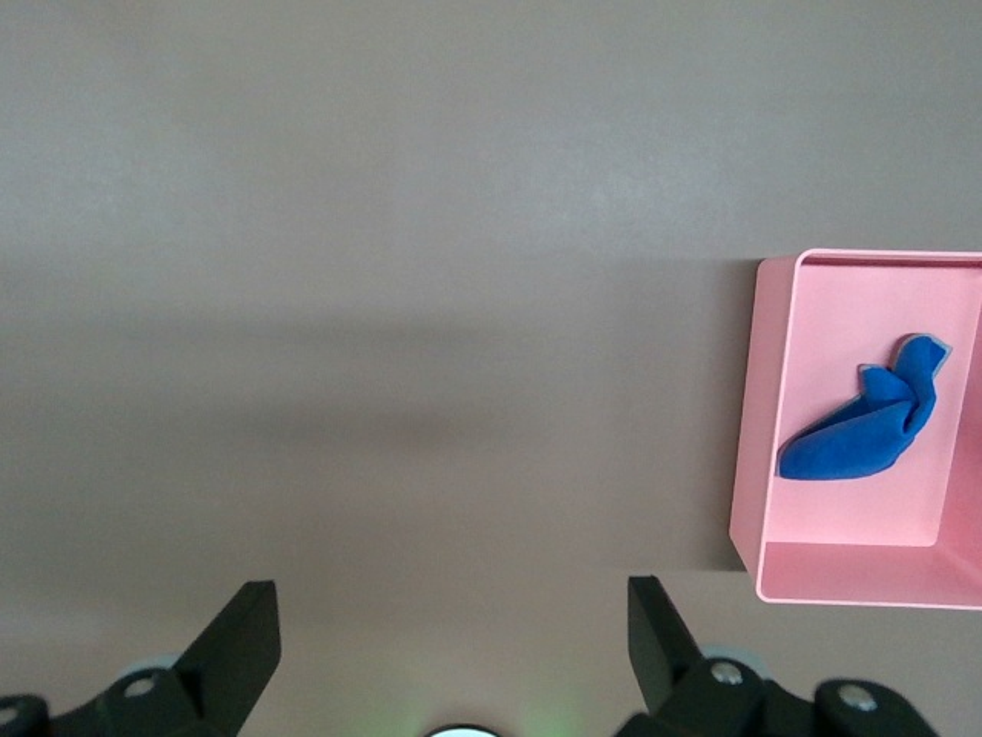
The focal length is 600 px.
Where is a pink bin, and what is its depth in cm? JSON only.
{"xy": [892, 538], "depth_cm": 63.8}
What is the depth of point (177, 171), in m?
0.587
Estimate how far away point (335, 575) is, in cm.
67.2
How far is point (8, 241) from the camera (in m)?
0.608
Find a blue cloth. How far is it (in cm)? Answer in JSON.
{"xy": [864, 436], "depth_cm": 55.0}
